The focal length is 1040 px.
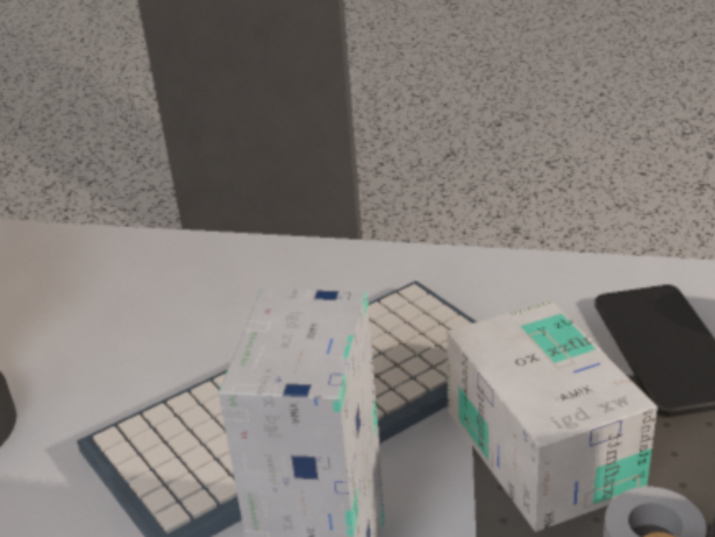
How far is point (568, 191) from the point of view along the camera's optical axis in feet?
8.795

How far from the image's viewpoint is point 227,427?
51.3cm

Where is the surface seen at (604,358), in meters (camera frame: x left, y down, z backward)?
(-0.158, 0.058, -0.664)

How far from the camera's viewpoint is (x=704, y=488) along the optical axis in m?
0.661

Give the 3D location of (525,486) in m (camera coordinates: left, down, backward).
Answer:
(-0.104, 0.134, -0.637)

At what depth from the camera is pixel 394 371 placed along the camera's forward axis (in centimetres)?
75.8

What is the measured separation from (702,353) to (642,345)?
0.044 metres

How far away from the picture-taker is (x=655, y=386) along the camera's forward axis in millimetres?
735

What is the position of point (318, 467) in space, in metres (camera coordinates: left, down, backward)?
(0.019, 0.099, -0.519)

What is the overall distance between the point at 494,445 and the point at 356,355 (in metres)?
0.175

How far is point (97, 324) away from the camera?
864 millimetres

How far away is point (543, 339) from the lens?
2.250 ft

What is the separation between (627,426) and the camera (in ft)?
2.040

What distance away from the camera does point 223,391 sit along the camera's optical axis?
501 mm
